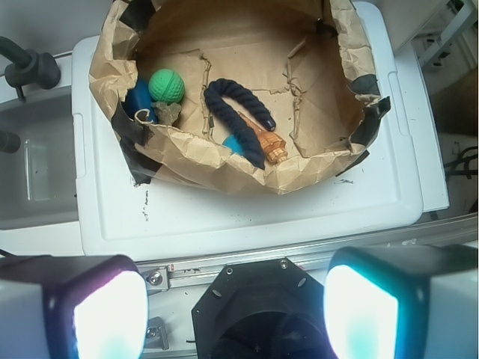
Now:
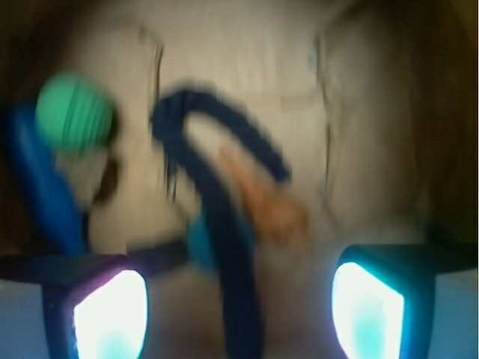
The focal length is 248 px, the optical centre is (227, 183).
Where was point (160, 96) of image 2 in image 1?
[208, 87]
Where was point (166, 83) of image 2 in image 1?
[211, 81]
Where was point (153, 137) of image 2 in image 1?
[203, 106]
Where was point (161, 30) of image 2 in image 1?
[210, 57]
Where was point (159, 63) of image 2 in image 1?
[208, 72]
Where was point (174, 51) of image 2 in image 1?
[216, 67]
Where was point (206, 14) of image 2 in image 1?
[233, 52]
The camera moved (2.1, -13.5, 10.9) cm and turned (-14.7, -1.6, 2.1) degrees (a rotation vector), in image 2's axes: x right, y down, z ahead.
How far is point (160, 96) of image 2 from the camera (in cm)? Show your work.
In image 1: (208, 87)
Lens distortion: small
Corrected for the turn = (208, 87) rotated by (14.7, 1.6, -2.1) degrees = (207, 5)
Shift in y = 5 - 96 = -91 px
Pixels from centre = 5 - 183 = -178 px
Depth = (focal length * move down - pixels from centre * move ahead) / shift = (248 * (-13.5) - (-178) * 10.9) / (-91) = (-3348 - (-1940.2)) / (-91) = -1407.8 / (-91) = 15.5 cm
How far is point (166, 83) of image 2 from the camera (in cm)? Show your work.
In image 1: (211, 81)
Lens distortion: small
Corrected for the turn = (211, 81) rotated by (14.7, 1.6, -2.1) degrees = (210, -3)
Shift in y = -3 - 83 = -86 px
Pixels from centre = -3 - 183 = -186 px
Depth = (focal length * move down - pixels from centre * move ahead) / shift = (248 * (-13.5) - (-186) * 10.9) / (-86) = (-3348 - (-2027.4)) / (-86) = -1320.6 / (-86) = 15.4 cm
